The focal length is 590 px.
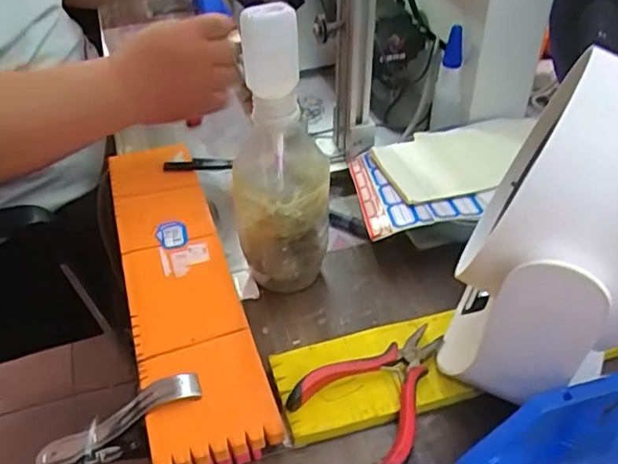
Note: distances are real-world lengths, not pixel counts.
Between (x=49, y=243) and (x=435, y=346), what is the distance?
472 millimetres

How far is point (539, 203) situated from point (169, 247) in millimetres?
314

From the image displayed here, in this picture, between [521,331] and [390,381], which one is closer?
[521,331]

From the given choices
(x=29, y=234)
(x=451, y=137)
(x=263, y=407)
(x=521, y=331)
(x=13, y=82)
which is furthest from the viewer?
(x=29, y=234)

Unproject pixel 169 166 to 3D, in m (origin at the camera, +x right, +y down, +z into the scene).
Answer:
(-0.139, -0.065, 0.584)

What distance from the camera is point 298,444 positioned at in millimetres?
379

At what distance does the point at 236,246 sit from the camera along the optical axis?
514mm

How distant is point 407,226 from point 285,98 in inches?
6.16

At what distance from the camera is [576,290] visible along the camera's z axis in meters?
0.290

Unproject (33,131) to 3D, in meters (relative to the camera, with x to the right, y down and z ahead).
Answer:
(-0.268, -0.097, 0.565)

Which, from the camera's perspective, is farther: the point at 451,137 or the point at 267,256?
the point at 451,137

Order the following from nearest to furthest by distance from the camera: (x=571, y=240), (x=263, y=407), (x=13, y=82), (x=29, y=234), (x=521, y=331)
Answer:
(x=571, y=240) < (x=521, y=331) < (x=263, y=407) < (x=13, y=82) < (x=29, y=234)

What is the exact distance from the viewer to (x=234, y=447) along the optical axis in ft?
1.179

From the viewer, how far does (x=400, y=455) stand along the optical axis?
0.352 m

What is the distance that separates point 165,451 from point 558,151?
27.5 cm

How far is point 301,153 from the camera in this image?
0.410 meters

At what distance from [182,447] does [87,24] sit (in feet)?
2.806

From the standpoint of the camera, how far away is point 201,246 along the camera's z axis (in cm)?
49.2

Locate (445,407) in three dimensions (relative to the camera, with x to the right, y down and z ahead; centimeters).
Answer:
(9.1, 11.7, 39.9)

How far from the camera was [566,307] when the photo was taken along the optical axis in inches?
11.82

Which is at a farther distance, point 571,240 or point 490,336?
point 490,336

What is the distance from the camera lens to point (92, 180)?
70.0cm

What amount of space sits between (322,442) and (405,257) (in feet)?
0.619
